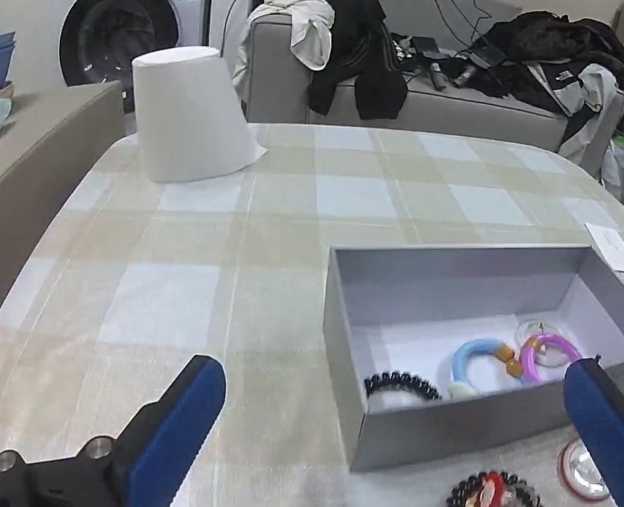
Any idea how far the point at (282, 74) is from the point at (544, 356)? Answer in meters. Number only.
1.023

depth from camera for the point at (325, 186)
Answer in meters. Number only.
0.388

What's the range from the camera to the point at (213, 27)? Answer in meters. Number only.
1.139

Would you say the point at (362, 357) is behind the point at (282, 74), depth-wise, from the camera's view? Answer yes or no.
no

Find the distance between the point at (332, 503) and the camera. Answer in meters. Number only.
0.159

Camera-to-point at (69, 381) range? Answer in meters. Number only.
0.197

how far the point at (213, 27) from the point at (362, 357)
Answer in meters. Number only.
1.270

